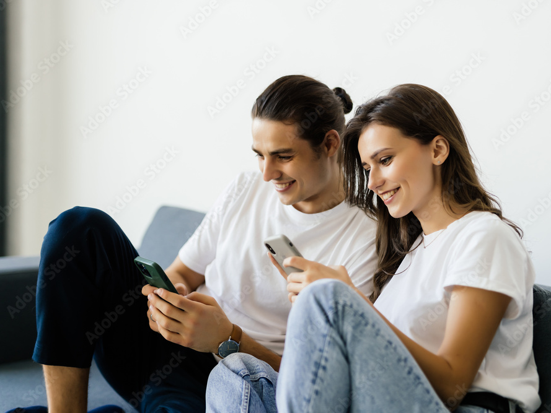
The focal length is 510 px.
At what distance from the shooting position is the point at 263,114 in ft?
4.39

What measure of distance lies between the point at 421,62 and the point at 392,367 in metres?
0.98

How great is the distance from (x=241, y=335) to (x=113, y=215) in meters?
1.81

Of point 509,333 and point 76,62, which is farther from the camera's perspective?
point 76,62

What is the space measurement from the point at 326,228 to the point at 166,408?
600mm

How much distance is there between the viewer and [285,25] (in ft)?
6.14

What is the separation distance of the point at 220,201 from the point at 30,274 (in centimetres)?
67

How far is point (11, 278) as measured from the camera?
5.31ft

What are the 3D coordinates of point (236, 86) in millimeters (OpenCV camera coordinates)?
(-158, -485, 2075)

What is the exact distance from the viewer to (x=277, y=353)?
1321 mm

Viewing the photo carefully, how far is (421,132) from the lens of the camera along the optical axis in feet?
3.57

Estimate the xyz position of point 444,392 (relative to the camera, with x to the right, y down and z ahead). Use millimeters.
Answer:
(288, 316, 872)

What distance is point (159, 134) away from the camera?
249cm

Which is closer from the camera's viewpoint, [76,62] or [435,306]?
[435,306]

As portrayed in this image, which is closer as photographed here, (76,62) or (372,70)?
(372,70)

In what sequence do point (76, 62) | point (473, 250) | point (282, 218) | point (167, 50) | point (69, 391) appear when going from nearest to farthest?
point (473, 250)
point (69, 391)
point (282, 218)
point (167, 50)
point (76, 62)

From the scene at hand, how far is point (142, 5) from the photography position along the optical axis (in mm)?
2530

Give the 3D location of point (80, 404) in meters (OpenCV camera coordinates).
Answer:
(-0.43, 0.44, 1.15)

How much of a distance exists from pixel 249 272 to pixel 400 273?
0.43 m

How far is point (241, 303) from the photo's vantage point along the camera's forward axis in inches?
55.2

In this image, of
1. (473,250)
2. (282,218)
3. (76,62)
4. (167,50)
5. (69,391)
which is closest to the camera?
(473,250)

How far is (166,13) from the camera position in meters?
2.40

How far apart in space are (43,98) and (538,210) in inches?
111
